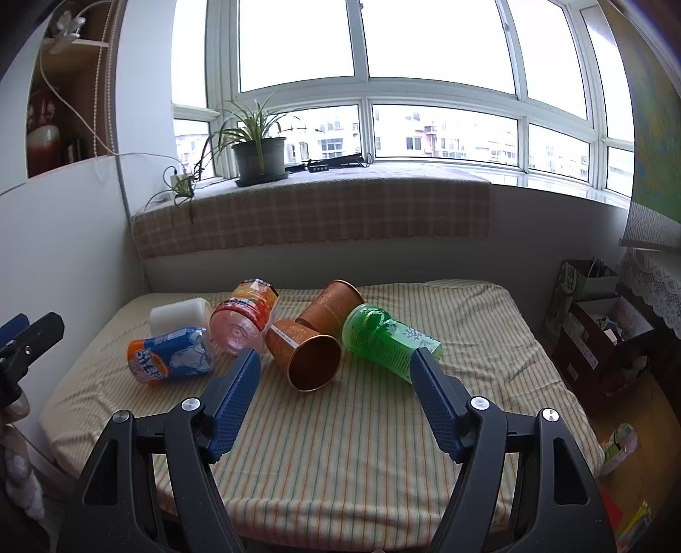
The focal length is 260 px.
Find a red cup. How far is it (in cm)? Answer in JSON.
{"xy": [245, 319], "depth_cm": 31.3}
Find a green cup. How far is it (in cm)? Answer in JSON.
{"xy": [385, 342], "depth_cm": 28.2}
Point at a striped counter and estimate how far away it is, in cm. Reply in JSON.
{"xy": [362, 447], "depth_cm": 21.9}
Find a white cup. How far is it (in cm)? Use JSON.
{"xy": [181, 316], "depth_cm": 33.7}
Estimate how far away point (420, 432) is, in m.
0.224
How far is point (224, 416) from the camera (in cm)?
7.2
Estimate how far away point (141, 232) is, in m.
0.574
